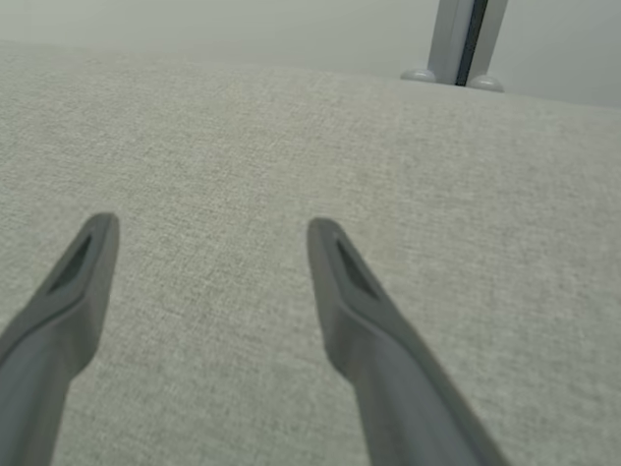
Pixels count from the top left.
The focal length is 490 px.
Distance to the surface at (147, 78) exceeds distance to the surface at (372, 175) by how much? Use inches. Answer in JSON.
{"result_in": 3.5}

What distance separates the surface at (306, 214) from the camera? Use inches. Answer in JSON.
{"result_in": 7.8}

Who's closer to the camera, the surface at (26, 54) or the surface at (19, 177)? Answer in JSON.
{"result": "surface at (19, 177)"}

Estimate how far from the lens the surface at (556, 193) is. Use inches. Answer in JSON.
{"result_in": 8.5}

How far apart, point to point, are the surface at (26, 54) and the surface at (306, 214)? Use inches. Answer in JSON.
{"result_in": 12.1}

Work out how far the surface at (372, 175) is from the surface at (556, 193). Use inches. Answer in JSON.
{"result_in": 2.9}

Is the surface at (481, 214) less than 3 inches out from the lens? Answer in JSON.
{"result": false}

How far is the surface at (19, 177) from the surface at (147, 78)? Use inches. Answer in JSON.
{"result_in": 5.2}

